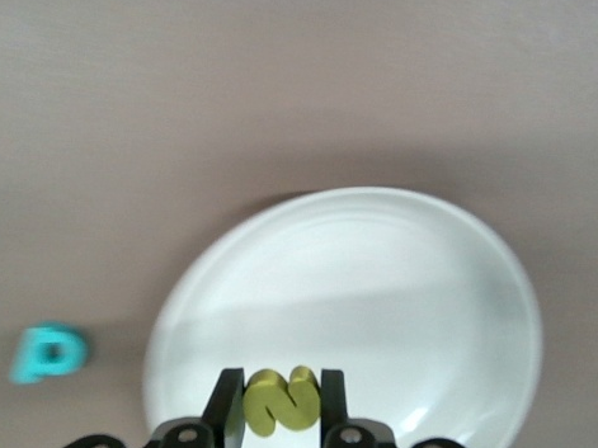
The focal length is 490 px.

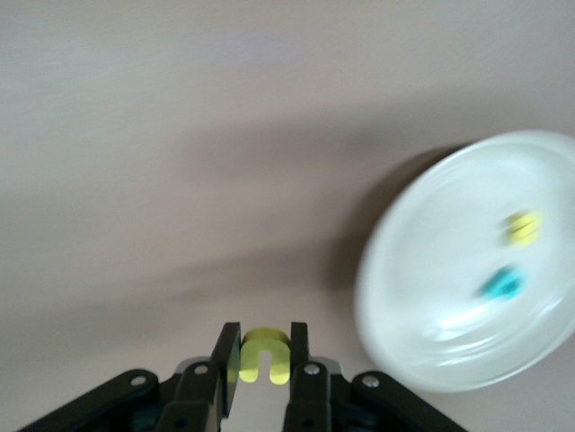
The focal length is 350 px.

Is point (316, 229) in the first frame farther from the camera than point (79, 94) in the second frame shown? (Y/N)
Y.
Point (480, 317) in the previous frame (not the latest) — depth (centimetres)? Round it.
26
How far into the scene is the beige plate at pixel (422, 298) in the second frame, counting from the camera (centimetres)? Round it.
27
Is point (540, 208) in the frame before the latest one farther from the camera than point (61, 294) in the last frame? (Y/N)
Y.
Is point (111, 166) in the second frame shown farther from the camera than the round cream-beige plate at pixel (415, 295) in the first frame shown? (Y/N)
N.
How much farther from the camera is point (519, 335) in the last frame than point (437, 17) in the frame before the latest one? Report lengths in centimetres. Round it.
6
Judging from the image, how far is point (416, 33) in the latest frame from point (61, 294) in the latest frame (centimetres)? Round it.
28
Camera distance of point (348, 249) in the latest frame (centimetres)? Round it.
25
